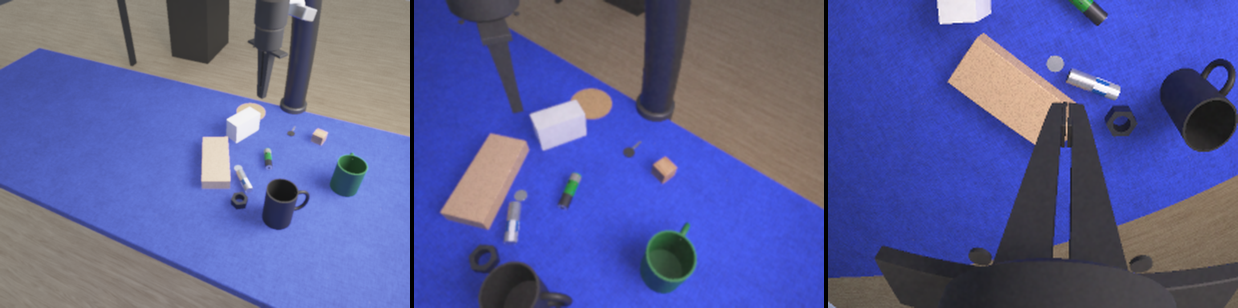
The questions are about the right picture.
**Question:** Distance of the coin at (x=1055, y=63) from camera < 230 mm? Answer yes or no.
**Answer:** no

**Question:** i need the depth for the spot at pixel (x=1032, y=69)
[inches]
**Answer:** approx. 15.8 in

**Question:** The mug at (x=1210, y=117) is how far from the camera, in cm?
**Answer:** approx. 36.2 cm

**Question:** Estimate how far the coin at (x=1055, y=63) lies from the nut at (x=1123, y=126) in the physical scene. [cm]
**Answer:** approx. 13.3 cm

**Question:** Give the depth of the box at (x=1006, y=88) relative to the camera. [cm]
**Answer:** approx. 38.6 cm

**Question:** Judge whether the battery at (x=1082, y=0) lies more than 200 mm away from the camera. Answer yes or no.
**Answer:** yes

